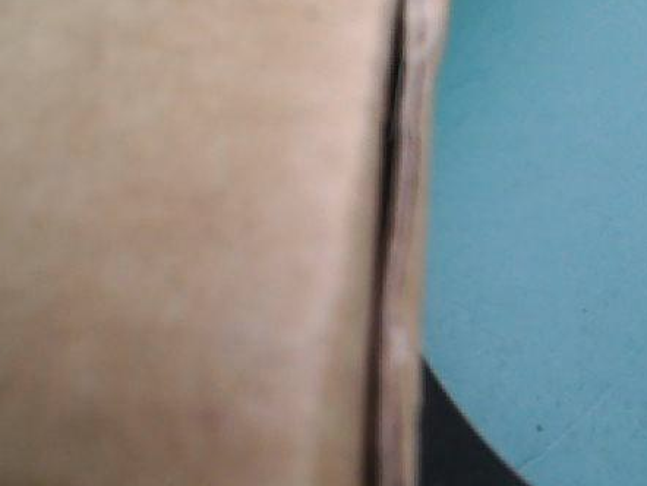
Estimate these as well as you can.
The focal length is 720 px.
what depth is pixel <567, 265> at Answer: about 0.232 m
How long would a straight line from pixel <571, 25> to pixel <495, 273> be? Answer: about 0.099 m
What's the distance from my viewpoint to pixel <495, 273>? Answer: about 0.232 m
